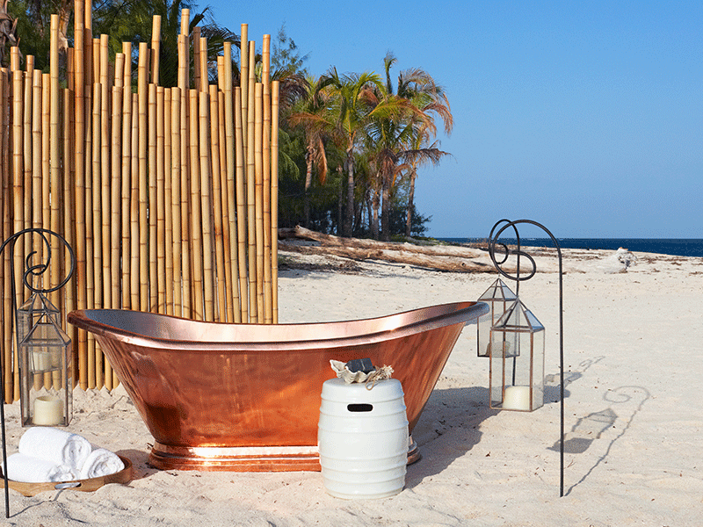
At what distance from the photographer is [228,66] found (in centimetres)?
410

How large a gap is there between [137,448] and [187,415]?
59 centimetres

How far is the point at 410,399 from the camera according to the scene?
3.04 m

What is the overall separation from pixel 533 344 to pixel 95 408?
2.54 metres

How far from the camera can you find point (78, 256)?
3871 millimetres

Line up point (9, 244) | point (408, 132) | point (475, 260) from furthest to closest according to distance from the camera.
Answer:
point (408, 132) > point (475, 260) > point (9, 244)

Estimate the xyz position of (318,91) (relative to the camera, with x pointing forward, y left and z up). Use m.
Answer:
(19.25, 0.97, 5.03)

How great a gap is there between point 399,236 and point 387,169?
5.04 meters

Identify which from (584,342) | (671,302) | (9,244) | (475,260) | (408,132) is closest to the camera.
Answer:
(9,244)

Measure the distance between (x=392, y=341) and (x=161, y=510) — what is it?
112cm

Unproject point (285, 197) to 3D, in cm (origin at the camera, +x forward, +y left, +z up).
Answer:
(2262, 228, 228)

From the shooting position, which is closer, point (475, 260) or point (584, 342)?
point (584, 342)

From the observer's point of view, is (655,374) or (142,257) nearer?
(142,257)

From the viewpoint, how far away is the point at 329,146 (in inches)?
948

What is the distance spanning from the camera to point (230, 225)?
408cm

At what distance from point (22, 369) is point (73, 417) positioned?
994 millimetres

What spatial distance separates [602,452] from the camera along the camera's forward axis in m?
3.29

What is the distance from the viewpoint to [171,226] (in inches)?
157

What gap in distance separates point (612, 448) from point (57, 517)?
2580mm

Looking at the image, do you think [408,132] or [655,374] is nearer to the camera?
[655,374]

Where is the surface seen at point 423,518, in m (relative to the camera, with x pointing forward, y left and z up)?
(2.44, -0.27, -0.95)

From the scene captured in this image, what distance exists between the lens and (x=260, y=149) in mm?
4108

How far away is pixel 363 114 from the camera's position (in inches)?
790
